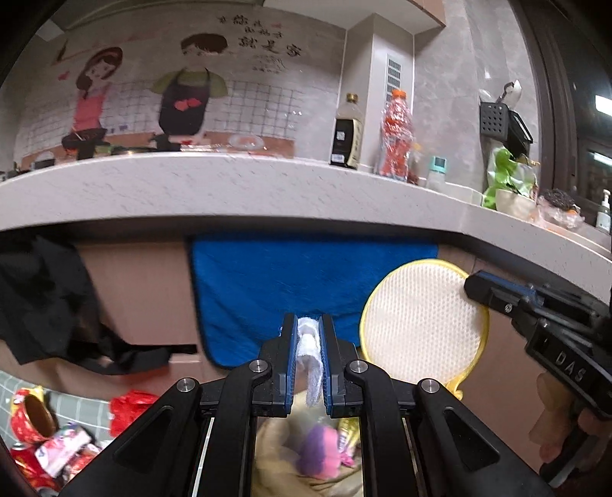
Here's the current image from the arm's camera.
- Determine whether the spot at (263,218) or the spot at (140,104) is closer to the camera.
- the spot at (263,218)
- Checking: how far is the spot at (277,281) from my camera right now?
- about 9.6 inches
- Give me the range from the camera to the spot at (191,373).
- about 10.1 inches
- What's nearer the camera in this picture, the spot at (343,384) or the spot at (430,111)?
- the spot at (343,384)
